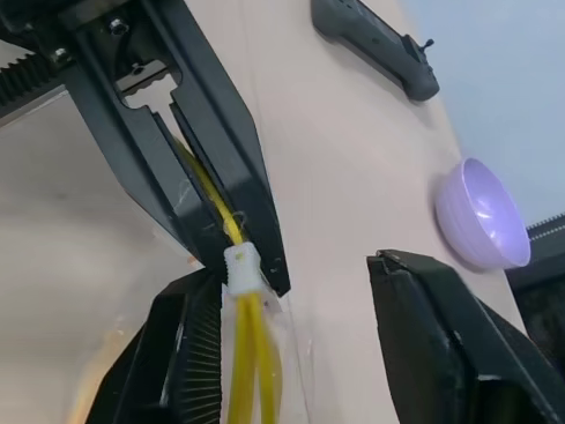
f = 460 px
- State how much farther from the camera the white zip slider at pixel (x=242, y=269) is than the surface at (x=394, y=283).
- The gap is 21 millimeters.
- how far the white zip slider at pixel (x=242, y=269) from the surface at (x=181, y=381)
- It's about 39 millimeters.
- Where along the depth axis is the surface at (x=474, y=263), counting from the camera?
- About 460 millimeters.
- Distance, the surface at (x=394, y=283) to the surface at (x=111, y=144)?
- Roughly 71 millimeters.
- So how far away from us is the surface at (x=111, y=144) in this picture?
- I'd estimate 105 millimeters.
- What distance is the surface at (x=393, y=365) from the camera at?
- 80 millimeters or so.
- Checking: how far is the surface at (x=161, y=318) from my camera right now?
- Estimated at 72 millimeters.
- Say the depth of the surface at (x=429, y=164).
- Roughly 569 millimeters.
